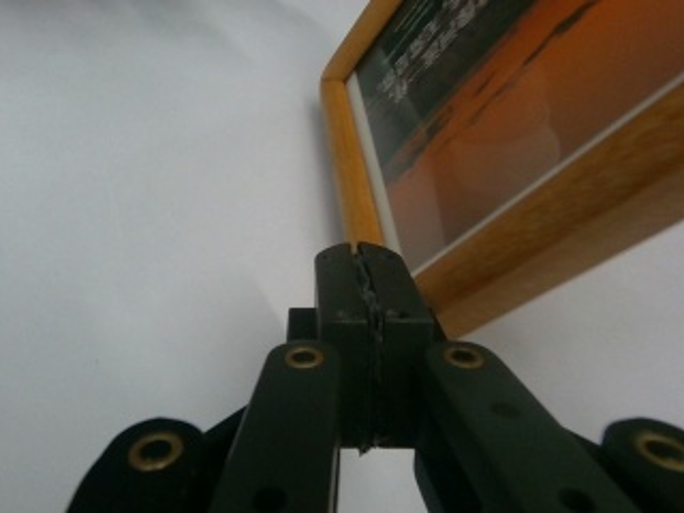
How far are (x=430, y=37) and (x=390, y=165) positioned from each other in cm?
4.3

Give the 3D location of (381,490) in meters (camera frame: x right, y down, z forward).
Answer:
(0.010, 0.060, 0.120)

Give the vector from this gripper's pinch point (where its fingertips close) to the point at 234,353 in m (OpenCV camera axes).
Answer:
(-0.034, 0.022, 0.021)

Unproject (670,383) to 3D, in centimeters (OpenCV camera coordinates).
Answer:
(10.0, 3.9, 14.7)

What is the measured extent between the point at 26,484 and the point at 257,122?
14.2 cm

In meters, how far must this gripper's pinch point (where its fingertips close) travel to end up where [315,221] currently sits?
0.056

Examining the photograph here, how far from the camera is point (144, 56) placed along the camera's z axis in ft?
0.652

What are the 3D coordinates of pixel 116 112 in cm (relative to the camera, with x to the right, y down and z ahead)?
(-9.0, -5.7, 17.9)

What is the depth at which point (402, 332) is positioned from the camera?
0.245 feet

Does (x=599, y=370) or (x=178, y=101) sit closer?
(x=599, y=370)

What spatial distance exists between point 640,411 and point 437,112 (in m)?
0.106

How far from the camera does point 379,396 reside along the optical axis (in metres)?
0.077

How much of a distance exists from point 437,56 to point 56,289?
0.135 m

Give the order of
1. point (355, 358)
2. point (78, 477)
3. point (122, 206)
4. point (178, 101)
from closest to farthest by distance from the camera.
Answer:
point (355, 358), point (78, 477), point (122, 206), point (178, 101)

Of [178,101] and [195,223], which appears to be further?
[178,101]

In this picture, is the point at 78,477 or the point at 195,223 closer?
the point at 78,477

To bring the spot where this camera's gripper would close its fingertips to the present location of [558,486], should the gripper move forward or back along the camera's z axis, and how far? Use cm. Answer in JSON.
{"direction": "back", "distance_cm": 6.3}

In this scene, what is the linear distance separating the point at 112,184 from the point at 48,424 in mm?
82

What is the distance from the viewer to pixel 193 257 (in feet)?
0.489

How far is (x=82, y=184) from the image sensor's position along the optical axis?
0.519ft

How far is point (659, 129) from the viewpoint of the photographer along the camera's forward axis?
0.257 feet

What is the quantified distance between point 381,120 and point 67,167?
0.113 meters

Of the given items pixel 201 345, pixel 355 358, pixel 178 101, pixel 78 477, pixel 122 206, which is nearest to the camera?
pixel 355 358

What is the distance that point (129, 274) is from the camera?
0.142 meters

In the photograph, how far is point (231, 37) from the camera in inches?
8.43

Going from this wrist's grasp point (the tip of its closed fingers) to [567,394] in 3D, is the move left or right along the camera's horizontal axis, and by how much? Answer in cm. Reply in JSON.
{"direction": "right", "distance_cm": 6.4}

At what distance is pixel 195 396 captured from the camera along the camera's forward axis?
0.412 ft
